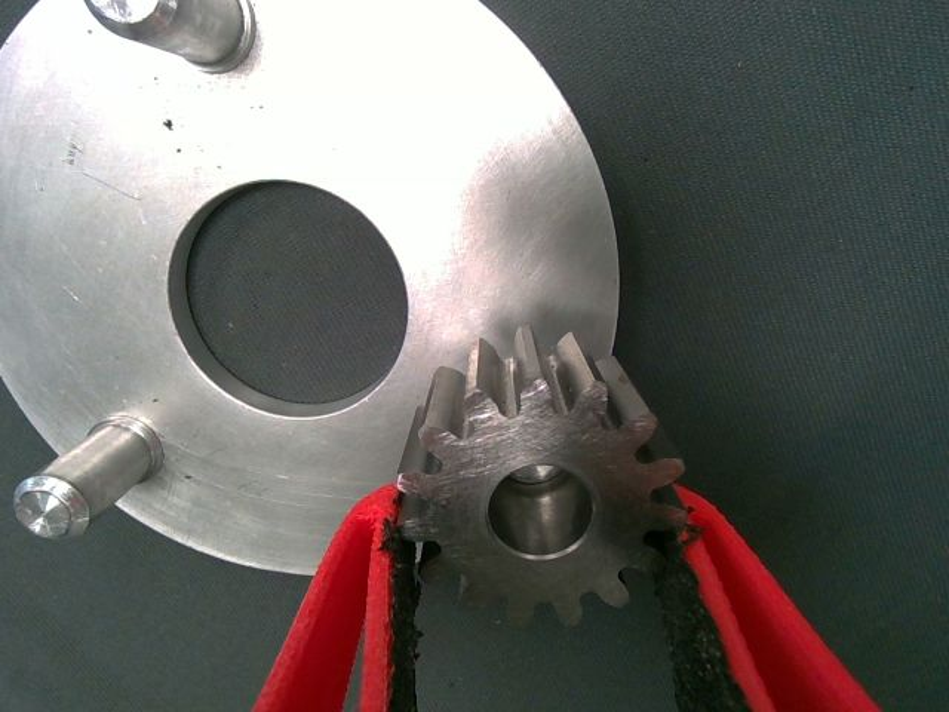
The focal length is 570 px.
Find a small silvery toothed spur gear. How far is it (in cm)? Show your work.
Location: (525, 481)
Edge pixels: (437, 371), (623, 567)
Size in the image = sqrt((623 - 437)^2 + (567 - 371)^2) = 270 px
Real size ≈ 4.1 cm
Distance = focal length * real size / size in the image = 570 * 4.1 / 270 = 8.7 cm
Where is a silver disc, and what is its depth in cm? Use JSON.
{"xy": [412, 110], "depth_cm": 10.7}
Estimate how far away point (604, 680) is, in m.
0.158
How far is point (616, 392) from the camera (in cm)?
8.2
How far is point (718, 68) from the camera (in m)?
0.110
